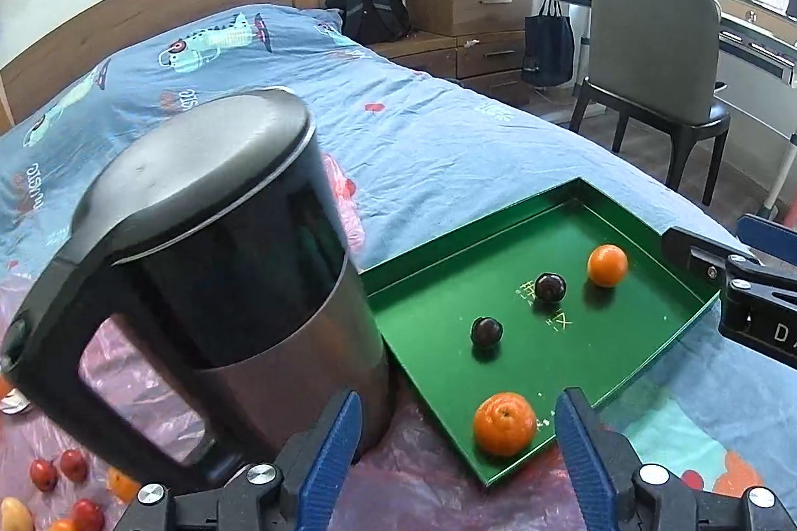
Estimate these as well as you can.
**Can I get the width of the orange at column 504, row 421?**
4.3 cm

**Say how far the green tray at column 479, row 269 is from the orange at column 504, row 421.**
17.9 cm

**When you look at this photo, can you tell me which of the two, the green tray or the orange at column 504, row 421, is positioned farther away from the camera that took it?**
the green tray

